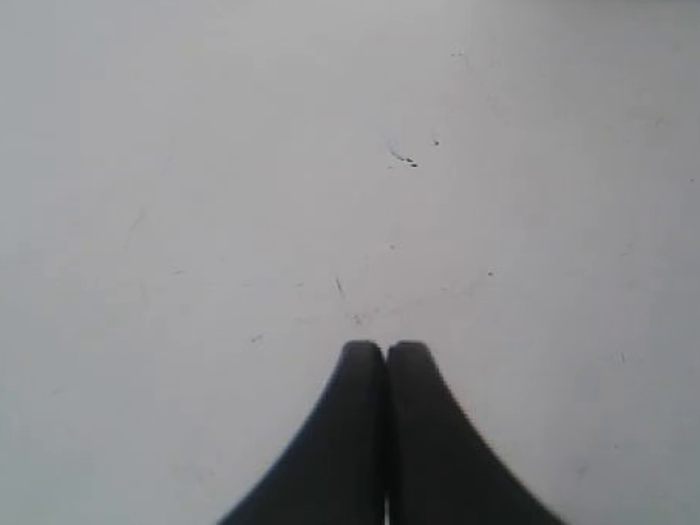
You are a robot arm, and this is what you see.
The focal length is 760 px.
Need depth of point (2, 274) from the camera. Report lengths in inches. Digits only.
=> 12
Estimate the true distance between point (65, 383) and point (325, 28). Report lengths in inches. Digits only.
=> 9
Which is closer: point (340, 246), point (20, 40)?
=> point (340, 246)
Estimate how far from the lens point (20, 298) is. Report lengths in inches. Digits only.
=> 12
